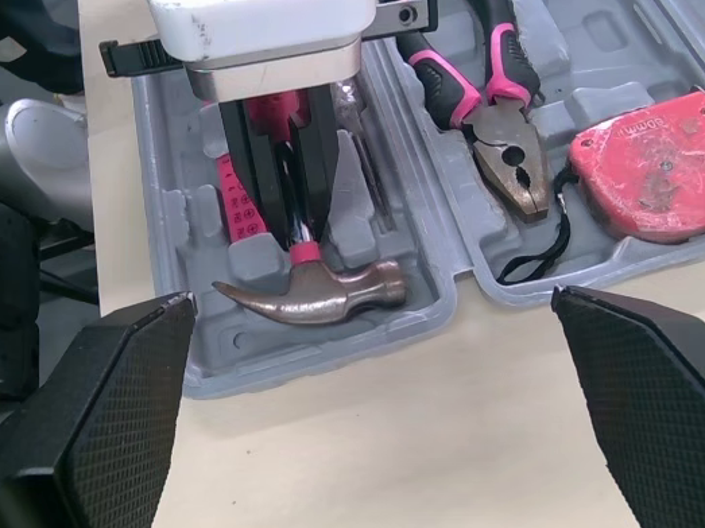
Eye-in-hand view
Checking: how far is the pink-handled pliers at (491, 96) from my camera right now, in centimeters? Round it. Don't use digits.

twenty-three centimetres

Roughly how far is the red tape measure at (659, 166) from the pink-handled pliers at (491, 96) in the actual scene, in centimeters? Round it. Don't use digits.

seven centimetres

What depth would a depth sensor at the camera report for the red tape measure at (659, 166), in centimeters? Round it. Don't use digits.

twenty centimetres

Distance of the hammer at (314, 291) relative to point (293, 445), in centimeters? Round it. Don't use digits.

six centimetres

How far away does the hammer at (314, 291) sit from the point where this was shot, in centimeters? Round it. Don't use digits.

twenty-one centimetres

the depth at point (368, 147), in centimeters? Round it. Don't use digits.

twenty-three centimetres

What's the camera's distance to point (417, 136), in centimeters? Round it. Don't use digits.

twenty-three centimetres

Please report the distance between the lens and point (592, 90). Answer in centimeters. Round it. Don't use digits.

twenty-three centimetres

